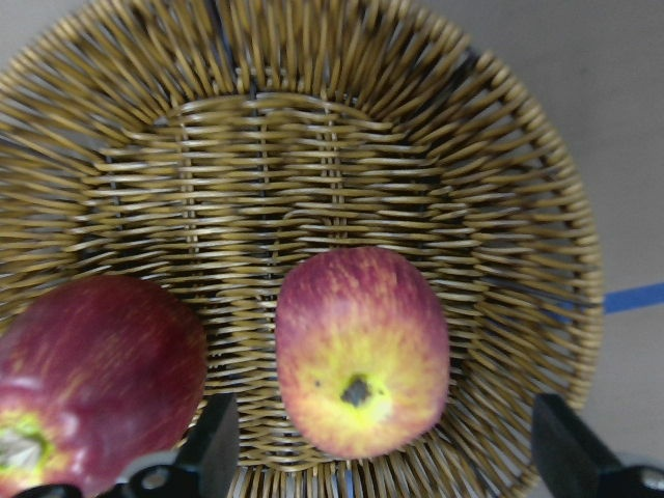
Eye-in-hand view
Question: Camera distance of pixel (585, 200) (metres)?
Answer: 0.163 metres

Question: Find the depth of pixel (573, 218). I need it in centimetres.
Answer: 16.6 centimetres

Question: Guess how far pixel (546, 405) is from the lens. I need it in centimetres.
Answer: 13.6 centimetres

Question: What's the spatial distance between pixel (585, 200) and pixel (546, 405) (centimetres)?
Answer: 7.1 centimetres

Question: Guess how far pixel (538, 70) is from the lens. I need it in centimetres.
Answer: 19.2 centimetres

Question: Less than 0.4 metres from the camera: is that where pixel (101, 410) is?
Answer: yes

